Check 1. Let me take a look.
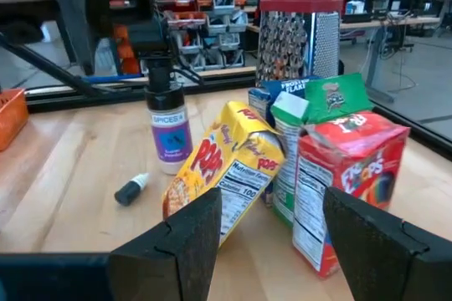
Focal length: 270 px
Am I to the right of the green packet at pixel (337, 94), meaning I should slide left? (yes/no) no
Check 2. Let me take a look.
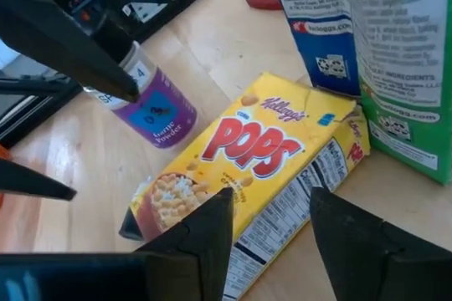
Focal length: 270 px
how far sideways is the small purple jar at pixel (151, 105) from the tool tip left by 7.5 cm
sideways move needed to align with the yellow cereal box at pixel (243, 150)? left by 1.1 cm
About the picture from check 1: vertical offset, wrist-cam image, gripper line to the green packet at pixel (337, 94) up by 2.3 cm
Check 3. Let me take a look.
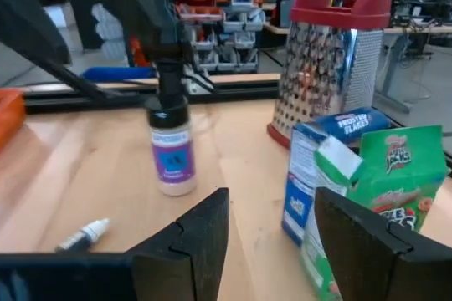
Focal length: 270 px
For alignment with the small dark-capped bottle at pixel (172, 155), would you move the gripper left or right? left
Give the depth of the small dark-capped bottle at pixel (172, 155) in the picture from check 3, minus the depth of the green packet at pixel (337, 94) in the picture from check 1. 7.5 cm
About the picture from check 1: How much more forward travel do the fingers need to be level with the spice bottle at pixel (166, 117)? 20.7 cm
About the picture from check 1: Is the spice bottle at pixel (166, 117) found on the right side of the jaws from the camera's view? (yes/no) no
